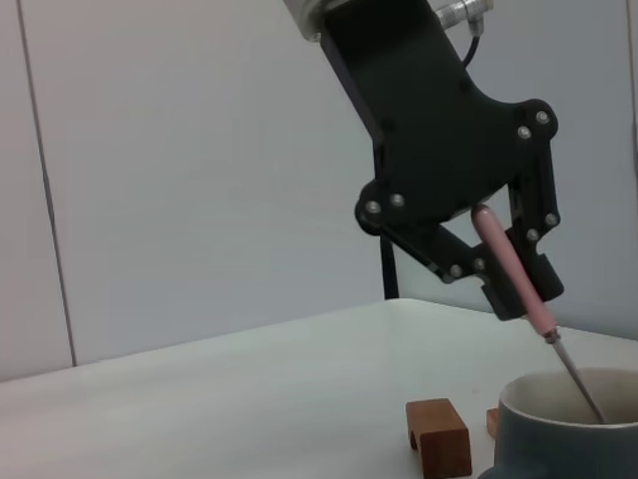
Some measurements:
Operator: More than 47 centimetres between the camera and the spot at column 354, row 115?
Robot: Yes.
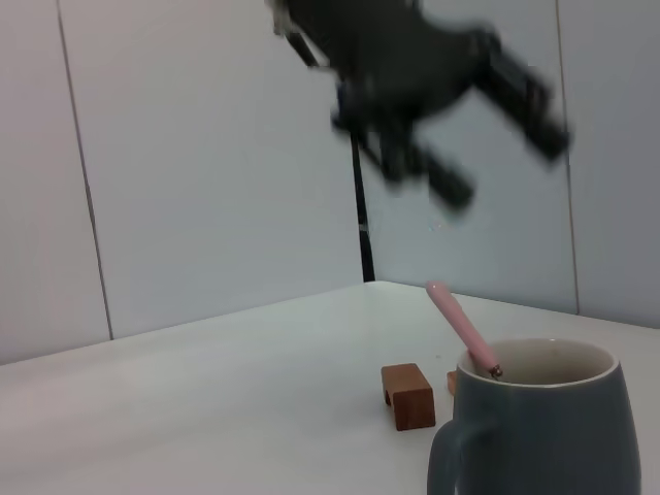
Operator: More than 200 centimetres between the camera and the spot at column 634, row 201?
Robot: No.
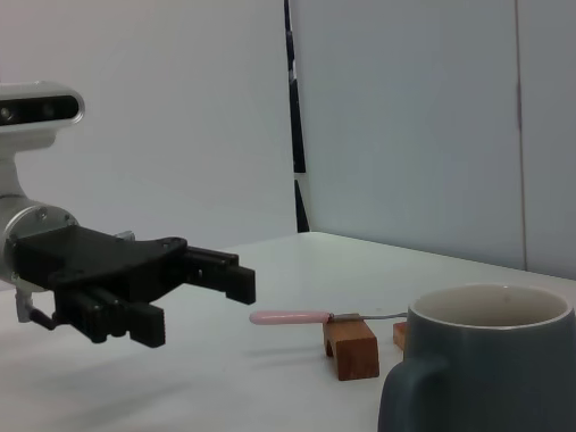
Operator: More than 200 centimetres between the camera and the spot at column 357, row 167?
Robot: No.
